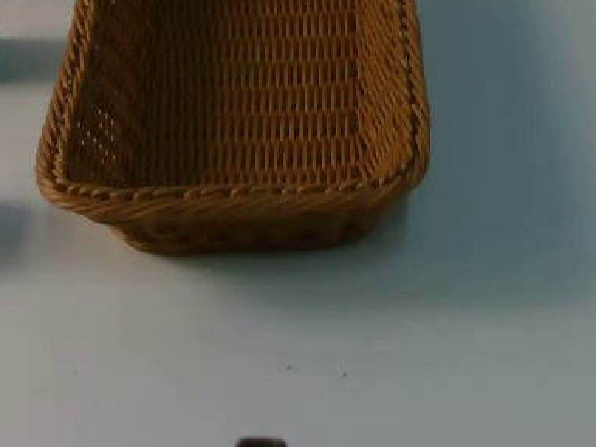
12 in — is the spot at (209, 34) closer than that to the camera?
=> No
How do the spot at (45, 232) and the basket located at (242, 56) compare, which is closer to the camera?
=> Going with the spot at (45, 232).
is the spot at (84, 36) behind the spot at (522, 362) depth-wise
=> Yes
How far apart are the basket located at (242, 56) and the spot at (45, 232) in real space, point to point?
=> Roughly 7 in in a straight line.
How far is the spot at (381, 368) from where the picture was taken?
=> Somewhere near 18 in.
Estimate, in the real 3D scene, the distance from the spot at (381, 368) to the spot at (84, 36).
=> About 10 in, straight-line.
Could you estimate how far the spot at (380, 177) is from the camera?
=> 18 in or so.
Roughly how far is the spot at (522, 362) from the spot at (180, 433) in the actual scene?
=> roughly 7 in
